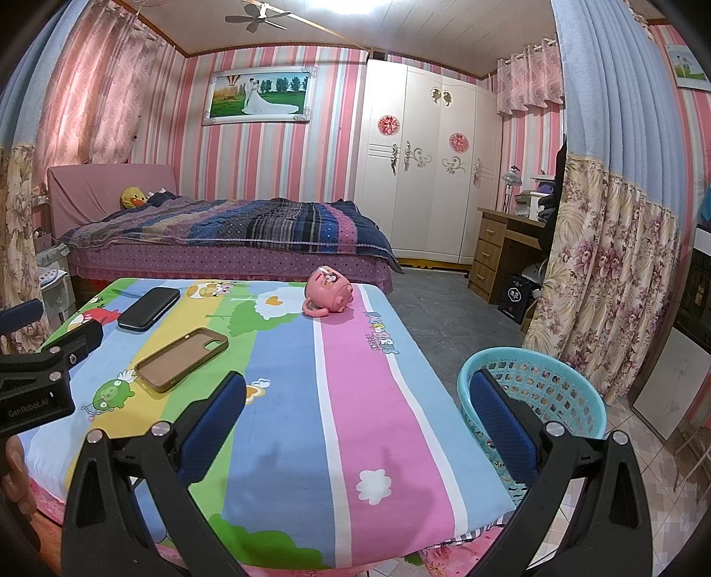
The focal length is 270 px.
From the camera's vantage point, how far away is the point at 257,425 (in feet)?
0.84

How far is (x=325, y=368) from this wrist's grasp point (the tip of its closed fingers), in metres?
0.25

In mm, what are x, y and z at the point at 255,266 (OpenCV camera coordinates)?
(-472, -118, 1216)

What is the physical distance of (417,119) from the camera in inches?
89.21

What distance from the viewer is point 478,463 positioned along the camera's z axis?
22.2cm

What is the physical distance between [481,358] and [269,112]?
3275mm

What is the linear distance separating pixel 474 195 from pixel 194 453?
3.05 m

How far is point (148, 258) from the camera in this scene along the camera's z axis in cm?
111.6

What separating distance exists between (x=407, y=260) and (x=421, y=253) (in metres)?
0.17

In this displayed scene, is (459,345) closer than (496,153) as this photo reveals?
Yes

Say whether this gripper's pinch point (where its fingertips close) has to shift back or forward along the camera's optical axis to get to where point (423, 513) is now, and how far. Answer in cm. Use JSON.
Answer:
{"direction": "forward", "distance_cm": 4.4}

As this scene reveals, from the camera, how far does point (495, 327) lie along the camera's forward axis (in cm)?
164.0

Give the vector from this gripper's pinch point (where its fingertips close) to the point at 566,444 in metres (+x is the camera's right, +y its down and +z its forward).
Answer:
(0.060, 0.008, -0.077)

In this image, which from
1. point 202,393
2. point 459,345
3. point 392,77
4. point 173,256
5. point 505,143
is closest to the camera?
point 202,393

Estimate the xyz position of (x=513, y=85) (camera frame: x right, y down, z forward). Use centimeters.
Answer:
(164.9, -216.0, 190.0)

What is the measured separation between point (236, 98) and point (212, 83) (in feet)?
1.48

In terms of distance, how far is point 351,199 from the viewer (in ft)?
9.91

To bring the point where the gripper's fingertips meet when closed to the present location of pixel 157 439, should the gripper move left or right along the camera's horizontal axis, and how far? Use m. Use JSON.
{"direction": "left", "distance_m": 0.058}

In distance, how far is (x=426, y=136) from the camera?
233.6cm

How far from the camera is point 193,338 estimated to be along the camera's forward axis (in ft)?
1.23

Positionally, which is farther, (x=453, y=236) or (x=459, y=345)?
(x=453, y=236)

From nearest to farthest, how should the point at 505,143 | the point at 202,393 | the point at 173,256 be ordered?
the point at 202,393, the point at 173,256, the point at 505,143

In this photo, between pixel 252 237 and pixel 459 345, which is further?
pixel 459 345

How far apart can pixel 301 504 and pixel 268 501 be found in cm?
2.9

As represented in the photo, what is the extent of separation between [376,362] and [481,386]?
295 millimetres

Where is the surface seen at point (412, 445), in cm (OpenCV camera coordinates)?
(5.8, 16.1, 24.9)

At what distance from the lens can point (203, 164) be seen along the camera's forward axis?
2.66 m
